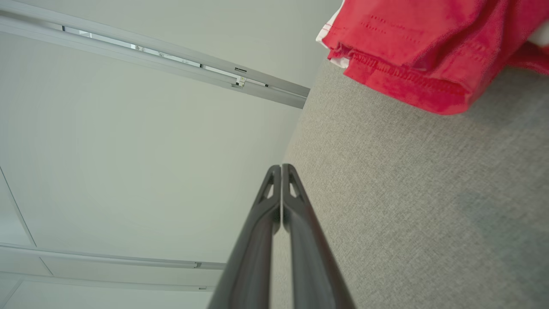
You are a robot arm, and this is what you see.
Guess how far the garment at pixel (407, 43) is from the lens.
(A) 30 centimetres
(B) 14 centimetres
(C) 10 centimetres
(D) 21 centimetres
(C)
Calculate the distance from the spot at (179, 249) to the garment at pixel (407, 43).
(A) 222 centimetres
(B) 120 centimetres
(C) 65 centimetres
(B)
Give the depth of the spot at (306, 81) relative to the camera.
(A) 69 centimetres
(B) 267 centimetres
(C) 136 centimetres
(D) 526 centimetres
(A)
